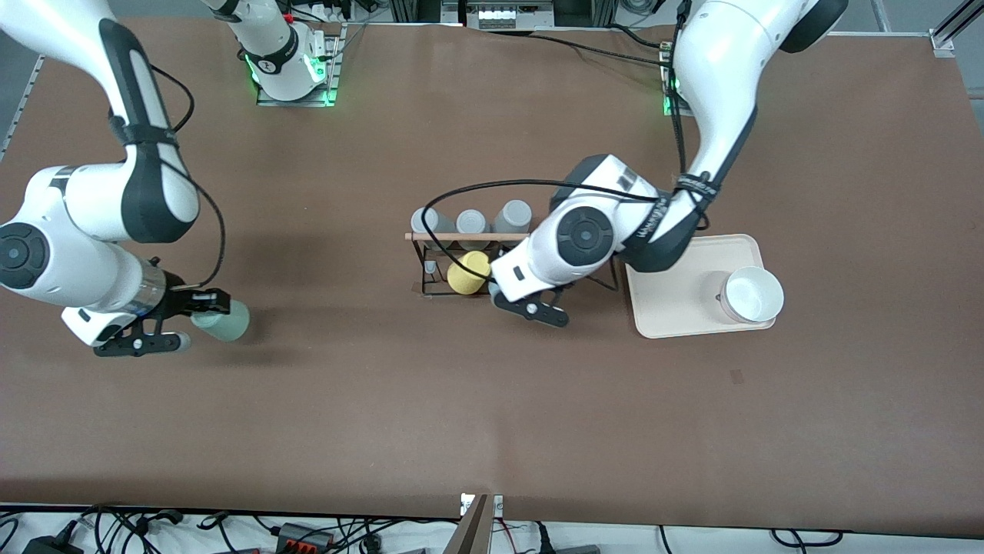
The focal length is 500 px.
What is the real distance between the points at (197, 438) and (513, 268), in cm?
76.5
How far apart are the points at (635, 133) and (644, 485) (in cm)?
80.6
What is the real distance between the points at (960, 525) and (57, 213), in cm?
154.6
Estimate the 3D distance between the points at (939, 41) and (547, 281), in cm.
143.4
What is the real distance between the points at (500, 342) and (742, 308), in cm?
52.1
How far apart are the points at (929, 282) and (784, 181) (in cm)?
37.6
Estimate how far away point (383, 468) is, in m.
0.991
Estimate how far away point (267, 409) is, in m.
1.027
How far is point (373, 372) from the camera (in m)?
1.051
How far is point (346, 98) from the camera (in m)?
1.275
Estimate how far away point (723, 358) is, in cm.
106.1
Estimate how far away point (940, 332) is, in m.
1.077
